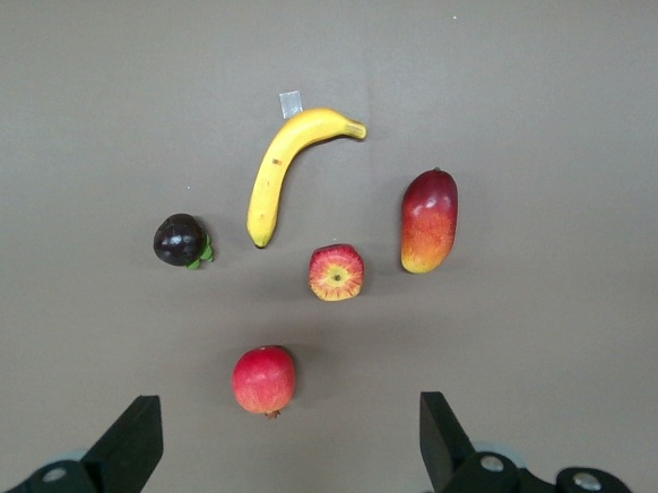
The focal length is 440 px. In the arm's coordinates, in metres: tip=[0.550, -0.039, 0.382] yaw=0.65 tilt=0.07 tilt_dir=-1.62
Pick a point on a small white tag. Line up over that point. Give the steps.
Small white tag: at (291, 103)
Going straight down, the gripper lands at: (326, 249)
Gap right in the image ≈ -0.042 m
Gap up in the image ≈ 0.170 m
Image right, in the arm's axes = (cos(yaw), sin(yaw)) = (cos(0.65), sin(0.65)) = (0.796, 0.605)
Image up, in the arm's axes = (-sin(yaw), cos(yaw)) = (-0.605, 0.796)
Move = gap right × image right + gap up × image up = -0.042 × (0.796, 0.605) + 0.170 × (-0.605, 0.796) = (-0.136, 0.110) m
Goal = tip + move = (0.550, -0.039) + (-0.136, 0.110) = (0.414, 0.071) m
Length of the move = √((-0.136)² + 0.110²) = 0.175 m
Lined up before the move (within 0.02 m)? 0.175 ≥ 0.02, so no
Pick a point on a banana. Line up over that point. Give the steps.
Banana: at (311, 126)
Going straight down, the gripper lands at: (326, 249)
Gap right in the image ≈ -0.015 m
Gap up in the image ≈ 0.139 m
Image right, in the arm's axes = (cos(yaw), sin(yaw)) = (cos(0.65), sin(0.65)) = (0.796, 0.605)
Image up, in the arm's axes = (-sin(yaw), cos(yaw)) = (-0.605, 0.796)
Move = gap right × image right + gap up × image up = -0.015 × (0.796, 0.605) + 0.139 × (-0.605, 0.796) = (-0.096, 0.102) m
Goal = tip + move = (0.550, -0.039) + (-0.096, 0.102) = (0.454, 0.063) m
Length of the move = √((-0.096)² + 0.102²) = 0.140 m
Lined up before the move (within 0.02 m)? 0.140 ≥ 0.02, so no
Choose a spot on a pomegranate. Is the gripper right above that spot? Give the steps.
Pomegranate: at (263, 374)
Going straight down, the gripper lands at: (326, 249)
Gap right in the image ≈ -0.076 m
Gap up in the image ≈ -0.147 m
Image right, in the arm's axes = (cos(yaw), sin(yaw)) = (cos(0.65), sin(0.65)) = (0.796, 0.605)
Image up, in the arm's axes = (-sin(yaw), cos(yaw)) = (-0.605, 0.796)
Move = gap right × image right + gap up × image up = -0.076 × (0.796, 0.605) + (-0.147) × (-0.605, 0.796) = (0.028, -0.163) m
Goal = tip + move = (0.550, -0.039) + (0.028, -0.163) = (0.578, -0.202) m
Length of the move = √(0.028² + (-0.163)²) = 0.165 m
Lined up (within 0.02 m)? 0.165 ≥ 0.02, so no
